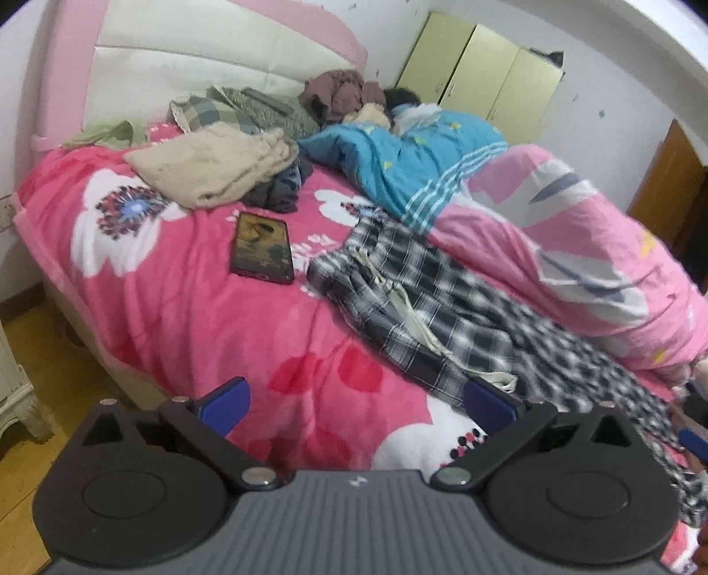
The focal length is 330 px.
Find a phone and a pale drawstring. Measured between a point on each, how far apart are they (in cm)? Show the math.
Phone: pixel (261, 254), depth ≈ 38.6 cm
Pale drawstring: pixel (419, 326), depth ≈ 39.0 cm
Gap in the image plane ≈ 20.9 cm
Depth gap = 39.0 - 38.6 = 0.4 cm
Distance = √(gap in the image plane² + depth gap²) = √(20.9² + 0.4²) = 20.9 cm
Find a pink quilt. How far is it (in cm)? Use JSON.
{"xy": [141, 266], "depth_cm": 31.1}
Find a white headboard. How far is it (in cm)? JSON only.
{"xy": [146, 60], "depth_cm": 50.0}
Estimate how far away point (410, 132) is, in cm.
113.9
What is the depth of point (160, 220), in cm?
35.4
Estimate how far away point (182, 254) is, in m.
0.337
